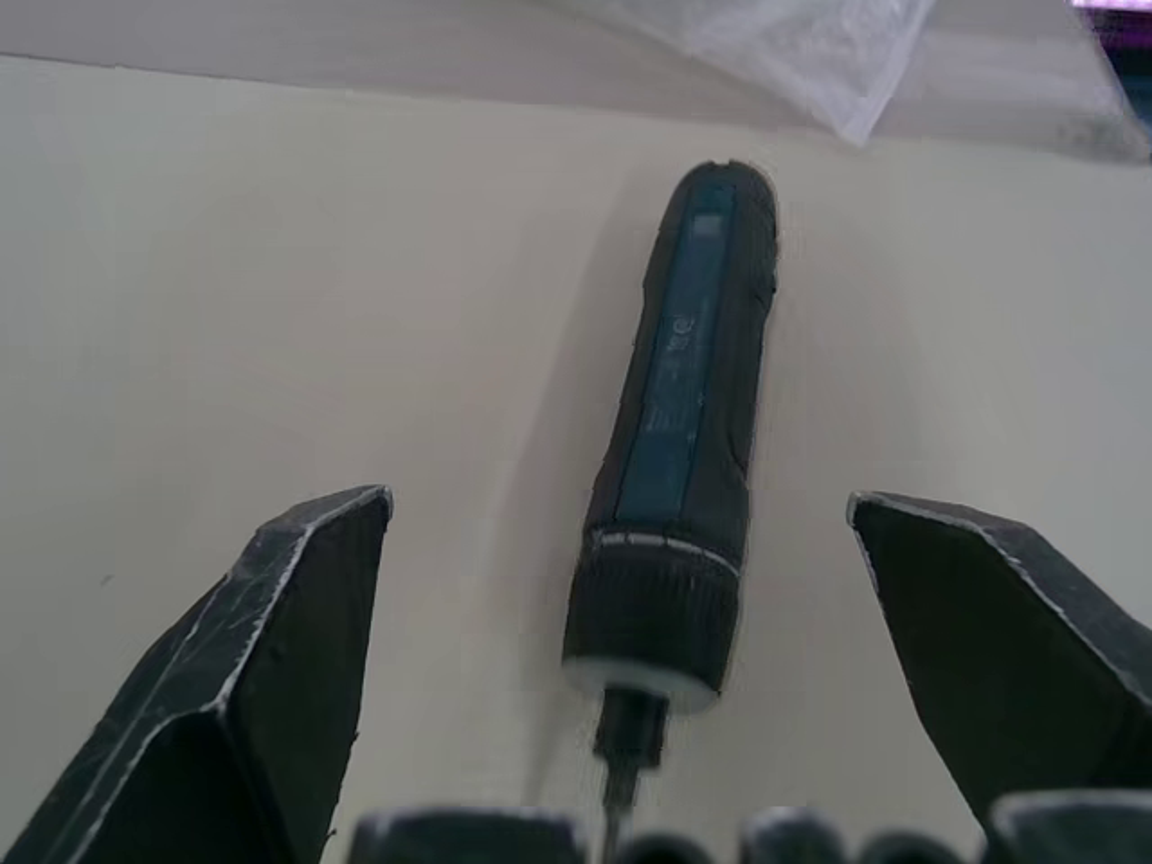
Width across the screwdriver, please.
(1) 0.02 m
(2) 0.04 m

2

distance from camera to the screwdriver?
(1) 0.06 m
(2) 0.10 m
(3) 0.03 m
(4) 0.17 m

4

